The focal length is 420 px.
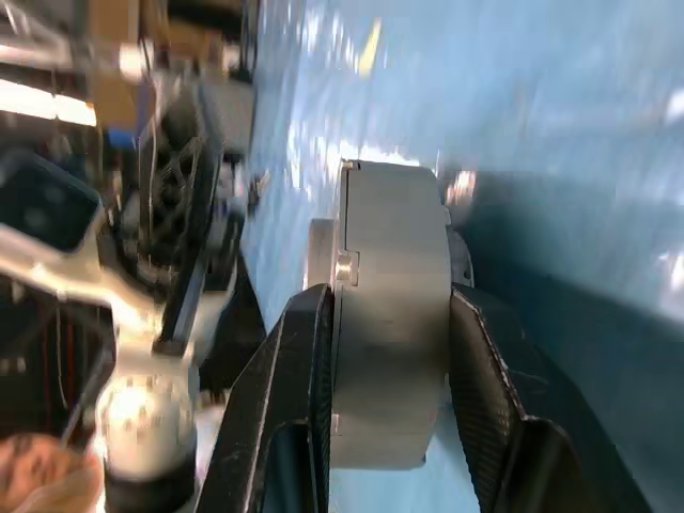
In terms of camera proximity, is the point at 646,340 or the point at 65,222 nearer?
the point at 646,340

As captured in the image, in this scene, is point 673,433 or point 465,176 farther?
point 465,176

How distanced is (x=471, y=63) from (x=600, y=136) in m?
0.064

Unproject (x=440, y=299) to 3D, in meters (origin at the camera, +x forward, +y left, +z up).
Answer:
(0.087, -0.022, -0.009)

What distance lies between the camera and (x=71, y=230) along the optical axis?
0.589 ft

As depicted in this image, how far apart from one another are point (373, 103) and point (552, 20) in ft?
0.413

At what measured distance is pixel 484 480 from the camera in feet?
0.226

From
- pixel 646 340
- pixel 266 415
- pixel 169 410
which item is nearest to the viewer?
pixel 266 415

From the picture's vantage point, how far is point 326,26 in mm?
326

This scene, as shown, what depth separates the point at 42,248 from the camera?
17.3 cm

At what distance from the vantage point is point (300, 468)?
6.2 centimetres

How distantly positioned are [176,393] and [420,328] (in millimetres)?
219

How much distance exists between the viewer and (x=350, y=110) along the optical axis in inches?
10.36

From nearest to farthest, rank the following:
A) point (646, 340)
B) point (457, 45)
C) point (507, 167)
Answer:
point (646, 340)
point (507, 167)
point (457, 45)

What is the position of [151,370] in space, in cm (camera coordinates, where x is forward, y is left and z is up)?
(24.8, 10.9, -6.7)

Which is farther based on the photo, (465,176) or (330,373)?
(465,176)

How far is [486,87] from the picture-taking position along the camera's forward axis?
13.5cm

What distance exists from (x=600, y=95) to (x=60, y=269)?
0.205 m

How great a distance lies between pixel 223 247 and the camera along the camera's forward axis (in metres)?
0.187

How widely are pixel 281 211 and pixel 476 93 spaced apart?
31.5 centimetres

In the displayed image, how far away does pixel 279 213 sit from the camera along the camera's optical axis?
17.65 inches

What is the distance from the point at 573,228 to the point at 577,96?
0.106 ft

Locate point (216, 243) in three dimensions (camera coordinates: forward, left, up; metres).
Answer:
(0.182, 0.051, 0.006)
